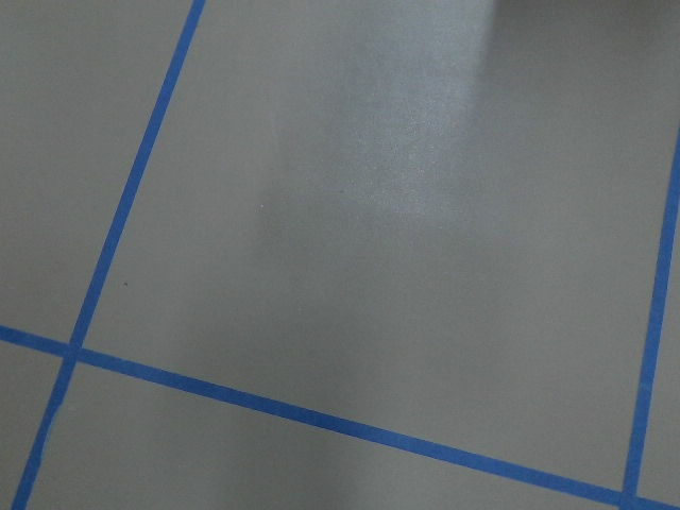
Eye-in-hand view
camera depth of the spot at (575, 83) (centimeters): 38.7
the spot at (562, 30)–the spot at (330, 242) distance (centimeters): 25.6
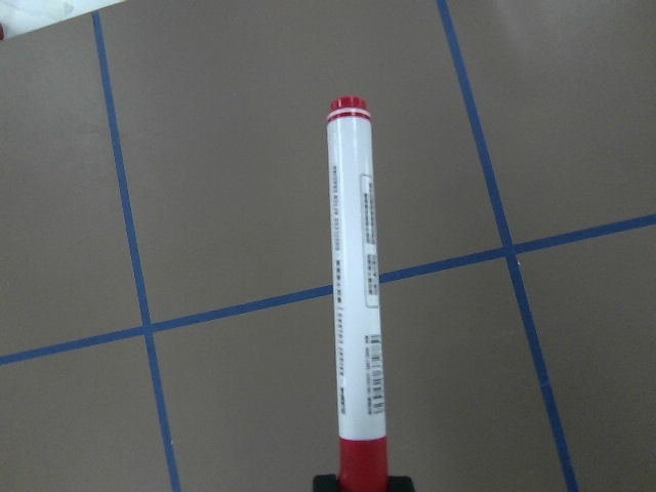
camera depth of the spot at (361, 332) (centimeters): 15.0
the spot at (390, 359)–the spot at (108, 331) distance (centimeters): 32.3
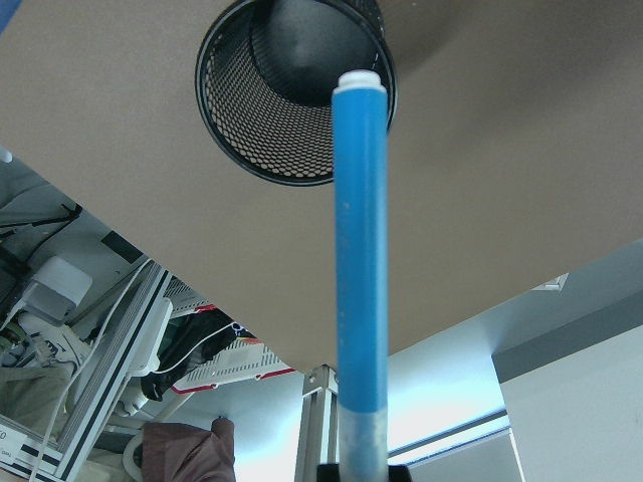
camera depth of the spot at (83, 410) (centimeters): 100.8
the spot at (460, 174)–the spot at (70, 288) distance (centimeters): 144.8
